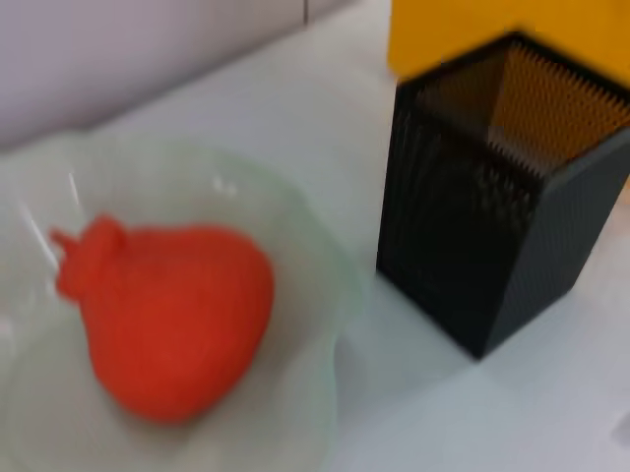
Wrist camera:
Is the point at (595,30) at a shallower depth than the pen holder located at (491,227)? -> No
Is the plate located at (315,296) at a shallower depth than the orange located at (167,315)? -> No
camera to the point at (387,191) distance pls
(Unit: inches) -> 10.8 inches
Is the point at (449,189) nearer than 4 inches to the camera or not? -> No
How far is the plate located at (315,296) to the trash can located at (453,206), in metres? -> 0.070 metres
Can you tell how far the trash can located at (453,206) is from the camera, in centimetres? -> 24.2 centimetres
